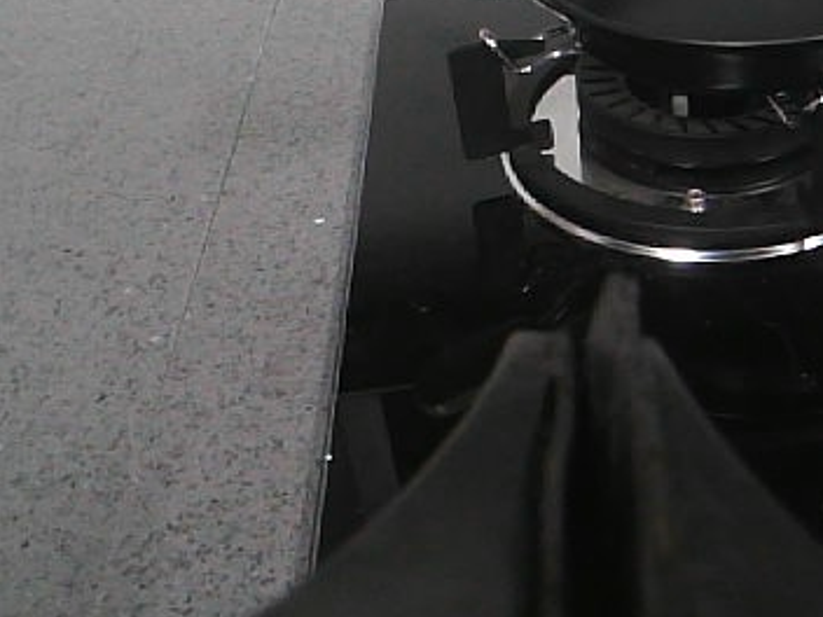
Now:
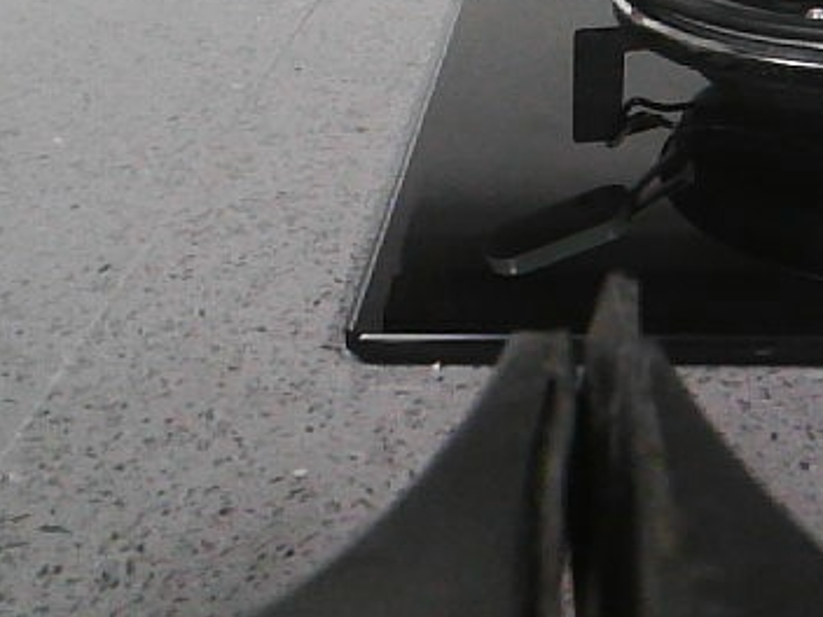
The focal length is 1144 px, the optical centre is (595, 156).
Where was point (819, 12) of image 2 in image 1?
[697, 197]
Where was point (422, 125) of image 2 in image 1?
[337, 383]
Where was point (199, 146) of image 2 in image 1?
[130, 436]
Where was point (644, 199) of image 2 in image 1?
hidden
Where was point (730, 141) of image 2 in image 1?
hidden
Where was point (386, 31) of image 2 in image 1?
[292, 230]
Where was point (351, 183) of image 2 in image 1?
[278, 475]
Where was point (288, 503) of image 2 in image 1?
out of view
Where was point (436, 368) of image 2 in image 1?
out of view
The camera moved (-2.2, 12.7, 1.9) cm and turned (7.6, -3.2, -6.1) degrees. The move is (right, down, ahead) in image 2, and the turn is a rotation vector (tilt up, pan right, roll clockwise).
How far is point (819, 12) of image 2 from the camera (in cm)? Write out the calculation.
In image 1: (697, 197)
Lens distortion: small
Without the rotation = (697, 197) rotated by (-7.6, 3.2, 6.1) degrees = (750, 365)
Parallax in y = 365 - 12 = 353 px
Pixels from centre = 365 - 156 = 209 px
Depth = (focal length × move down - pixels from centre × move ahead) / parallax = (1144 × 12.7 - 209 × 1.9) / 353 = (14528.8 - 397.1) / 353 = 14131.7 / 353 = 40.0 cm
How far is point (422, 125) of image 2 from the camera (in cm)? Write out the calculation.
In image 1: (337, 383)
Lens distortion: small
Without the rotation = (337, 383) rotated by (-7.6, 3.2, 6.1) degrees = (364, 516)
Parallax in y = 516 - 125 = 391 px
Pixels from centre = 516 - 156 = 360 px
Depth = (focal length × move down - pixels from centre × move ahead) / parallax = (1144 × 12.7 - 360 × 1.9) / 391 = (14528.8 - 684) / 391 = 13844.8 / 391 = 35.4 cm
